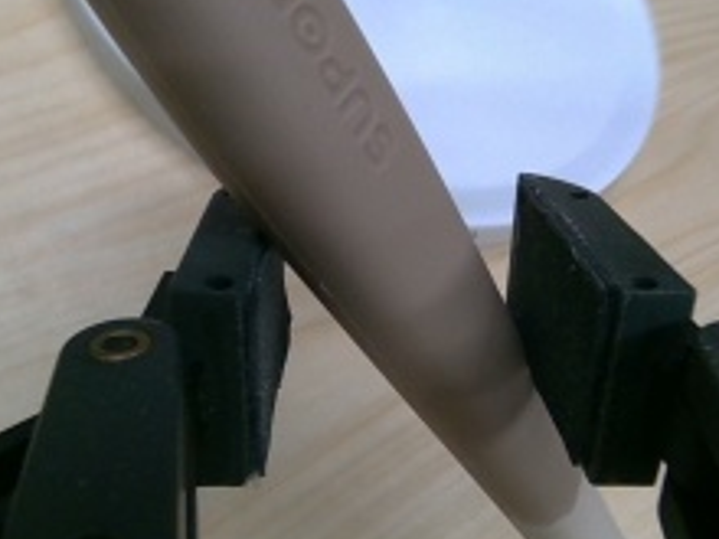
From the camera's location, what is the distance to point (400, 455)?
170 mm

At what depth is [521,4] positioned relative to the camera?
241 millimetres

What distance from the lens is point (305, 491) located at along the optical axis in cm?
15.9

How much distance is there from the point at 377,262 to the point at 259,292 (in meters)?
0.014

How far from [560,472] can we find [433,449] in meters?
0.066

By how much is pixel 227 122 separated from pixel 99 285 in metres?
0.100

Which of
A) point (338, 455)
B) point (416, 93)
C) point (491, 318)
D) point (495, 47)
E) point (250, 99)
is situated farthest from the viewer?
point (495, 47)

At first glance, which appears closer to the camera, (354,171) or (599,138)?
(354,171)

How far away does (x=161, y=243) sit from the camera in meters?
0.169

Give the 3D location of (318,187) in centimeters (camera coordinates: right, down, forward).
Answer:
(-0.5, -0.9, 7.8)

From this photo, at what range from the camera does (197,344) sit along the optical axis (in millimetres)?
80

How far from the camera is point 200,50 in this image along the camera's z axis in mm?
67

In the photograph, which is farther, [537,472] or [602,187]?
[602,187]

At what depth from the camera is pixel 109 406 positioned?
0.065m

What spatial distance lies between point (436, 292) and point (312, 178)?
0.023 metres

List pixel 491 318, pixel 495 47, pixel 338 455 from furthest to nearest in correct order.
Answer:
pixel 495 47
pixel 338 455
pixel 491 318

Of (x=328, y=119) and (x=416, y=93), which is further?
(x=416, y=93)

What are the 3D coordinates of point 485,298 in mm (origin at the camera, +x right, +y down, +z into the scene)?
(17, 4, 95)

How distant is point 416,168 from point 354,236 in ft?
0.037

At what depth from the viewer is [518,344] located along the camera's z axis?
10.2 cm

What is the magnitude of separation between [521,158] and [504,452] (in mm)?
126

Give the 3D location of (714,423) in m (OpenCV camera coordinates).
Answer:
(0.034, 0.015, 0.070)

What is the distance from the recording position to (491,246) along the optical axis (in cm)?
20.4
